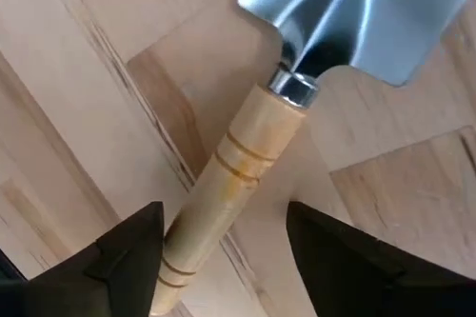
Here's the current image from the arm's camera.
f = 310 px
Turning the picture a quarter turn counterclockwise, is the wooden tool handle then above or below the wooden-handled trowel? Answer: below
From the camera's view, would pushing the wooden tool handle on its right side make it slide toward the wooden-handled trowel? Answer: no
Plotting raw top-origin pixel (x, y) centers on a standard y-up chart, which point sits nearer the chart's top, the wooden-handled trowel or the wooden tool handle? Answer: the wooden tool handle
